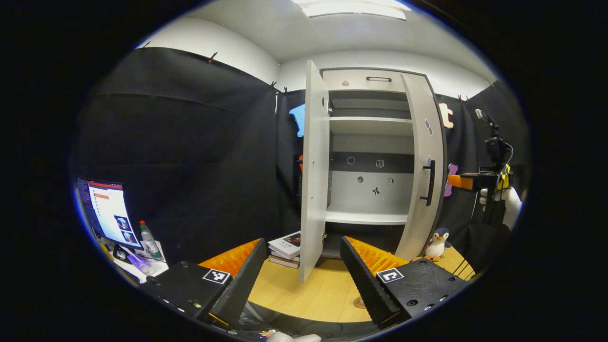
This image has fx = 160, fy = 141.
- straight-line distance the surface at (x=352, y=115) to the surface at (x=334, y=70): 12.2 inches
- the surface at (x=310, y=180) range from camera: 14.1 inches
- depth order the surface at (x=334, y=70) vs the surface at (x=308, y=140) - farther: the surface at (x=334, y=70)
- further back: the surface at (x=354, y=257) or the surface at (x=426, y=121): the surface at (x=426, y=121)
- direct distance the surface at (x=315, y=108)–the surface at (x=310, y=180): 8.5 inches
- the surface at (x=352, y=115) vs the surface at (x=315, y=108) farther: the surface at (x=352, y=115)
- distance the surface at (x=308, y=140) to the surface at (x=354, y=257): 11.3 inches
